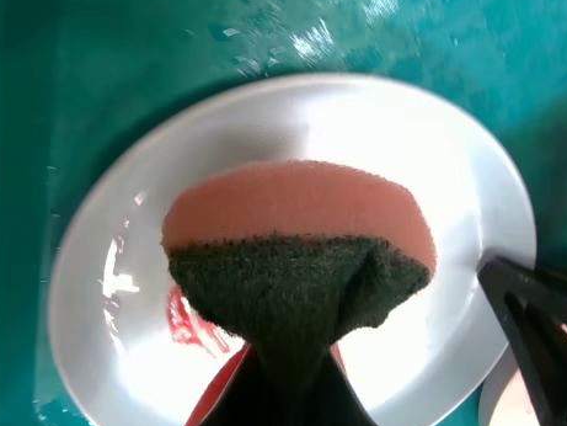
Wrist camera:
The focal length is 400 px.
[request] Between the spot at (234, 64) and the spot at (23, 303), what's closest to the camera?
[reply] spot at (234, 64)
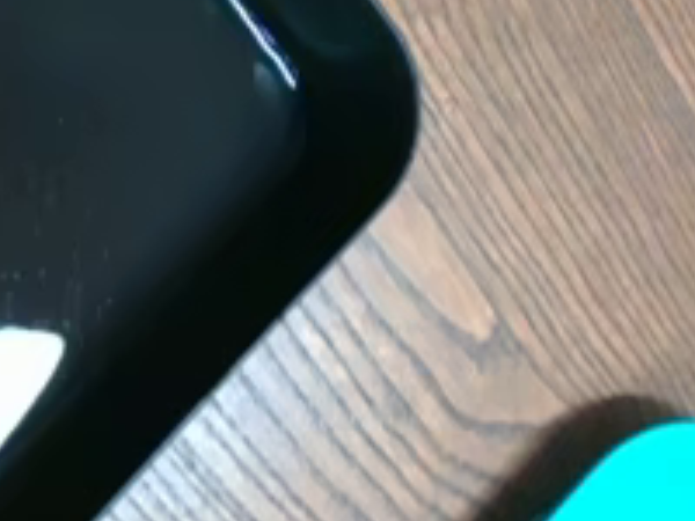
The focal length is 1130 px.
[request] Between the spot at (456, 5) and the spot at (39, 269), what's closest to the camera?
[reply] spot at (39, 269)
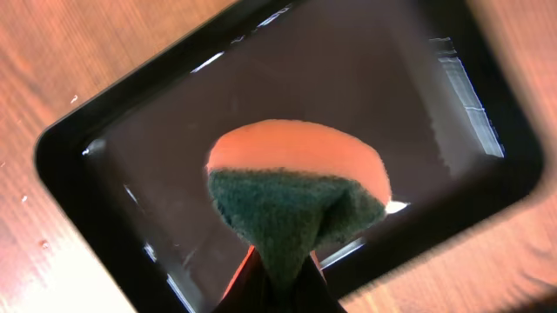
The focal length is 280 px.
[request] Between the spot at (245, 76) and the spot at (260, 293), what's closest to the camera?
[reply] spot at (260, 293)
